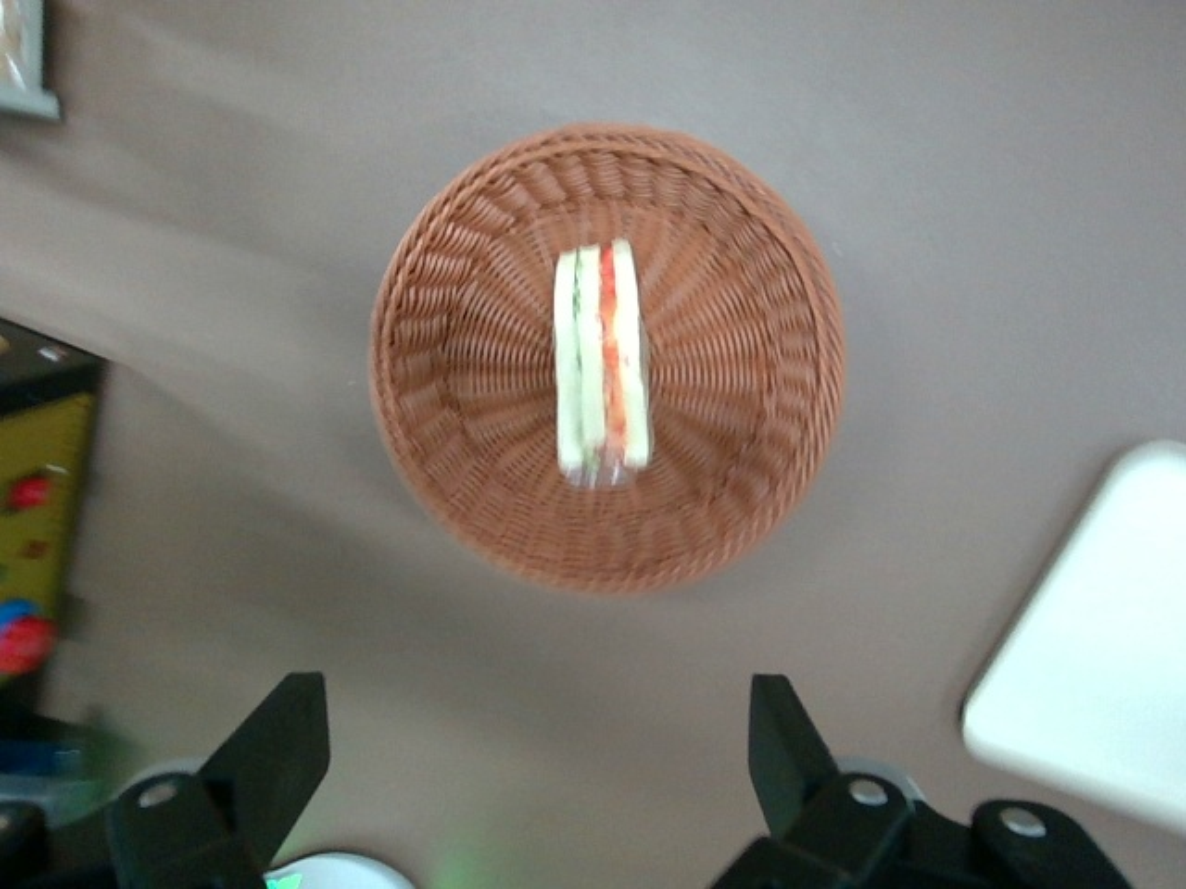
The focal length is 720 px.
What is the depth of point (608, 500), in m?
0.516
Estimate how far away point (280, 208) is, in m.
0.481
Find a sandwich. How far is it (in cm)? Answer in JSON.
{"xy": [601, 382], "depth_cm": 39.7}
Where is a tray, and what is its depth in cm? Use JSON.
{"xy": [1112, 669], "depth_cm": 55.0}
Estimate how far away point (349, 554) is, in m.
0.556
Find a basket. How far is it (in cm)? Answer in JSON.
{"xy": [445, 473], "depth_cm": 49.3}
